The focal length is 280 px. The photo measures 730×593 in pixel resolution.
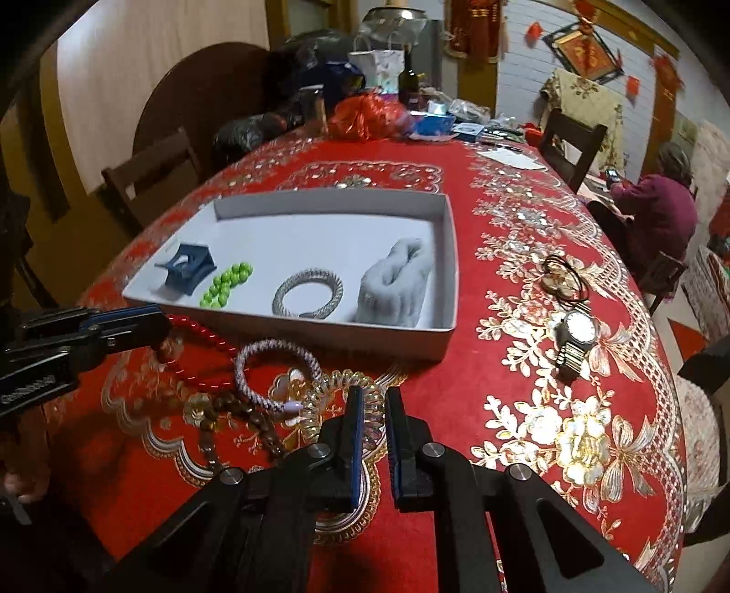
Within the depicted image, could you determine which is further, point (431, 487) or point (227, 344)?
point (227, 344)

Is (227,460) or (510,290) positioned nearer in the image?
(227,460)

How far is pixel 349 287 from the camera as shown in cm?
24.4

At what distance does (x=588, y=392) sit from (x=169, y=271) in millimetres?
412

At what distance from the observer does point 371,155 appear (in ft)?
1.729

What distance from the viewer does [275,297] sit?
0.236m

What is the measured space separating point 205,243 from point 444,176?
397 millimetres

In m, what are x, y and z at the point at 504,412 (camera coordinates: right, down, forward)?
(0.091, 0.058, 0.162)

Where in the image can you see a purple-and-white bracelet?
(274, 365)

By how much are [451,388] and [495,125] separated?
1106 millimetres

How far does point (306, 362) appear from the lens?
0.196 metres

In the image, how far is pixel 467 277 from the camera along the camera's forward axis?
0.814 feet

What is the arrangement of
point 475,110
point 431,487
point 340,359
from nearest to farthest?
point 431,487 → point 340,359 → point 475,110

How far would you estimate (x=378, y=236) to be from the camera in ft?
0.968

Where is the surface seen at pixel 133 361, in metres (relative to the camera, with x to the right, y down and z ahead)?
(-0.231, 0.037, 0.207)

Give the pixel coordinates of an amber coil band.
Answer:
(338, 388)

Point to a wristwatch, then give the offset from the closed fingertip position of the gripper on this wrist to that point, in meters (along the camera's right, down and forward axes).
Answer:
(577,333), offset (0.172, -0.028, 0.053)

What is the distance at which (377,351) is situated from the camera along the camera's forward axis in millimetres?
196

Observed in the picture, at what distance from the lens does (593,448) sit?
0.434ft

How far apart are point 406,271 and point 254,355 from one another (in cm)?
13.0

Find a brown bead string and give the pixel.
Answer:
(233, 411)
